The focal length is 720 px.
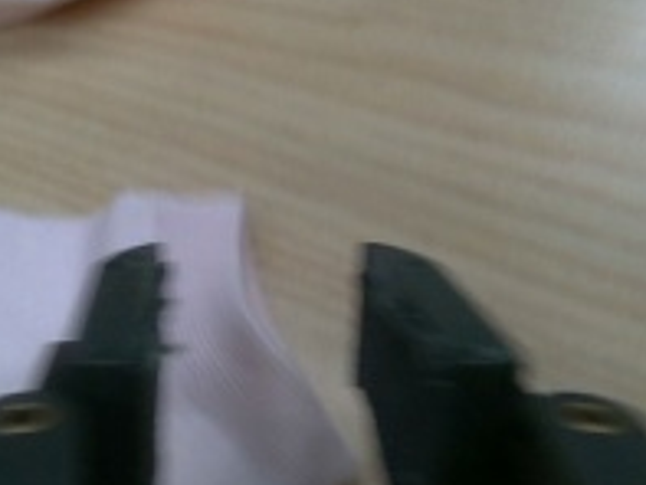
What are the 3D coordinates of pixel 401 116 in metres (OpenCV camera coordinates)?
(0.017, -0.029, 0.172)

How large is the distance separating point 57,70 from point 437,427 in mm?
153

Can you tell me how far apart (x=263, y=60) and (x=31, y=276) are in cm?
8.2

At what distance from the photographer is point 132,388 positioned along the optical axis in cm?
7.0

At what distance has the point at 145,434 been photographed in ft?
0.236

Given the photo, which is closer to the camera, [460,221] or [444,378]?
[444,378]

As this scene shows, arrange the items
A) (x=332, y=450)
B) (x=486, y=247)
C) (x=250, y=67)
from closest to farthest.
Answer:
1. (x=332, y=450)
2. (x=486, y=247)
3. (x=250, y=67)

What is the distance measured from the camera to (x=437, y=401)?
74mm

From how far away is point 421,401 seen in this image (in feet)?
0.254

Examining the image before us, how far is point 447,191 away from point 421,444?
87 mm

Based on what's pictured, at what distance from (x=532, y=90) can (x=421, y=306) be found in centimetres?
10.7

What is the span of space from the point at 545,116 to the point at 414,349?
107 millimetres

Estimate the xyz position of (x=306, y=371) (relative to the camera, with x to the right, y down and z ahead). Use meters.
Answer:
(-0.003, 0.024, 0.134)

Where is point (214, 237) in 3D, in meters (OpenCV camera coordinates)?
(-0.023, -0.001, 0.147)

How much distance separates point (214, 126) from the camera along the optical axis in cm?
17.2

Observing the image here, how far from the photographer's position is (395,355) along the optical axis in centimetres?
8.3

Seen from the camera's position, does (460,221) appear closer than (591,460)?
No

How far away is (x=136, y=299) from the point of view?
8.4 centimetres

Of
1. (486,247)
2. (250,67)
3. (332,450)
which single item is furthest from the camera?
(250,67)

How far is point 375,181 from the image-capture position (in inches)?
6.32

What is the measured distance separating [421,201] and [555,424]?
0.089 metres

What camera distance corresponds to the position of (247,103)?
0.577ft
